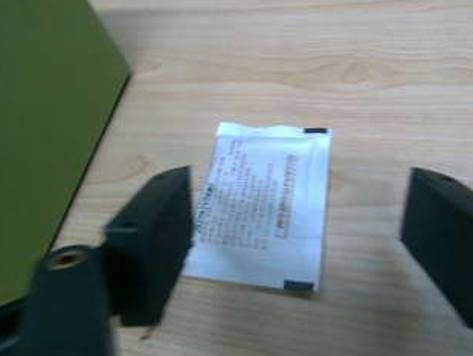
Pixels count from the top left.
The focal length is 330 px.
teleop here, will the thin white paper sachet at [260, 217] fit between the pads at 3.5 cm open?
no

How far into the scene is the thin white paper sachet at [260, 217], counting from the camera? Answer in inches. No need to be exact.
5 in

